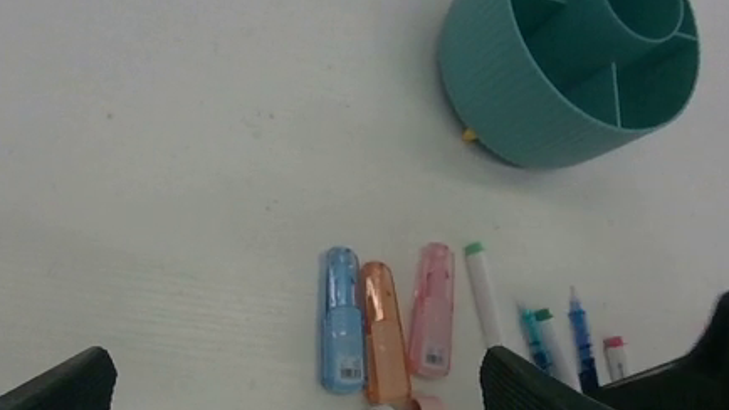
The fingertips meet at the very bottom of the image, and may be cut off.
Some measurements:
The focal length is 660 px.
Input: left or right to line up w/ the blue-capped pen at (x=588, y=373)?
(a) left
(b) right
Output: (b)
